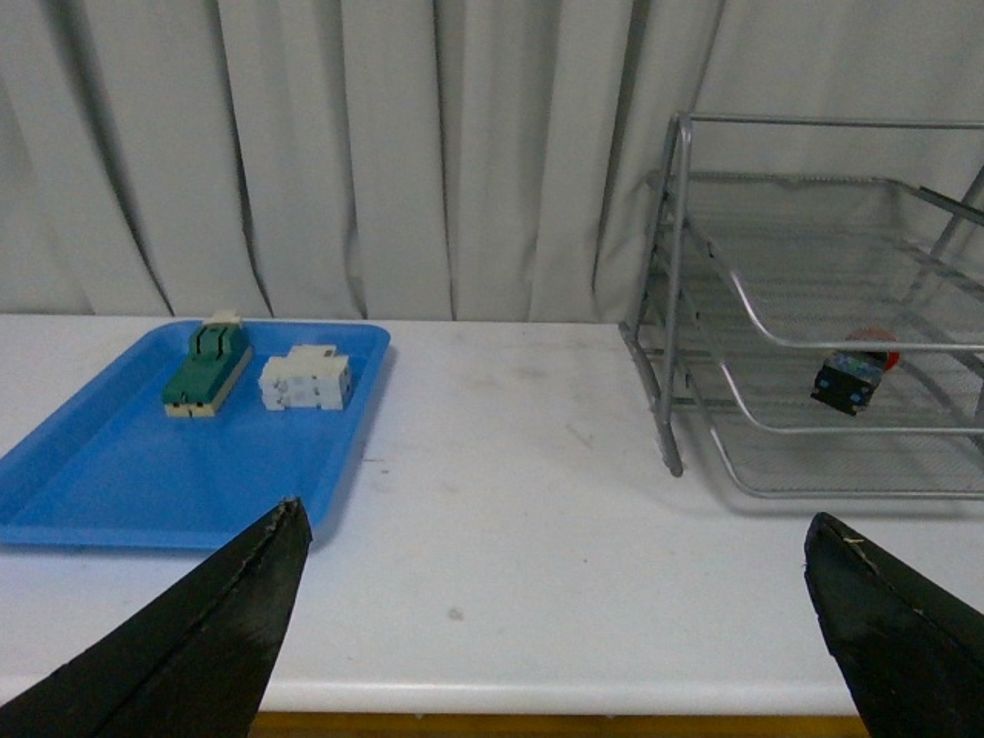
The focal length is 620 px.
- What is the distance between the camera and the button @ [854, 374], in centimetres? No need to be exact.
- 49cm
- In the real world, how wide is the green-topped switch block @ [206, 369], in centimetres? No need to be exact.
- 5cm
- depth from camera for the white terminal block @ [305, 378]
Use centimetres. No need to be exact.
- 58cm
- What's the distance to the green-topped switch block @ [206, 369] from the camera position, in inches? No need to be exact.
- 23in
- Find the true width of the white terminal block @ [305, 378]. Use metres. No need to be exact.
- 0.08m
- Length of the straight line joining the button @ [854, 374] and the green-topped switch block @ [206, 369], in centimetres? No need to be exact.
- 58cm
